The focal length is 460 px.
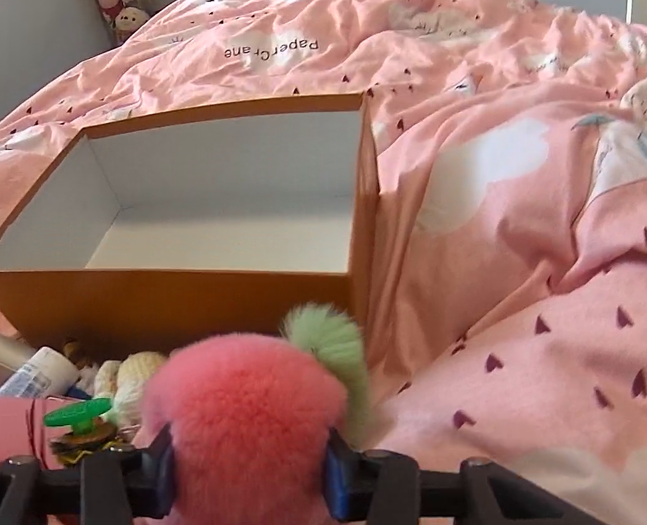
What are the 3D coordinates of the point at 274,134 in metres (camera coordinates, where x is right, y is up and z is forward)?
(-0.043, 0.121, 0.424)

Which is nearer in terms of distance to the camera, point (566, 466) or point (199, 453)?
point (199, 453)

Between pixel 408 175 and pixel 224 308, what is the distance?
0.239 meters

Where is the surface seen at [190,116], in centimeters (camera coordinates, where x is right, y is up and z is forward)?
(-12.2, 14.3, 41.7)

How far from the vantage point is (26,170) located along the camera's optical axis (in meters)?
0.519

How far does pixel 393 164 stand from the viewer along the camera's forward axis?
475 millimetres

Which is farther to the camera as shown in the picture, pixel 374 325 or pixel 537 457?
pixel 374 325

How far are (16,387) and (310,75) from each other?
60.5 cm

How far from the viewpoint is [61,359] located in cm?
29.1

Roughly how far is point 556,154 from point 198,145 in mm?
325

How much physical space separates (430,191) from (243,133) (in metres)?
0.181

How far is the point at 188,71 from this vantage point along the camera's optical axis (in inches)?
29.98

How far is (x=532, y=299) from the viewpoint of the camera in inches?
10.90

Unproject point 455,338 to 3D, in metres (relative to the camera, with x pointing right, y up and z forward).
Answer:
(0.088, -0.047, 0.294)

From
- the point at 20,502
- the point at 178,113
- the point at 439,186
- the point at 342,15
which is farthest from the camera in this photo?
the point at 342,15

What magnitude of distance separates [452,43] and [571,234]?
0.669 meters

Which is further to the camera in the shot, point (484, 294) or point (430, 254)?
point (430, 254)

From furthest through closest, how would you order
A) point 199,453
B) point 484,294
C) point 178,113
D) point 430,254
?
point 178,113 → point 430,254 → point 484,294 → point 199,453

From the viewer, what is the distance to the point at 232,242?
1.459 feet

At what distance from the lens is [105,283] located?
27.1 cm

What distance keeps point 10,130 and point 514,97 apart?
2.713ft

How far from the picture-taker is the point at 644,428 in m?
0.175

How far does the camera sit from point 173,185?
0.482m
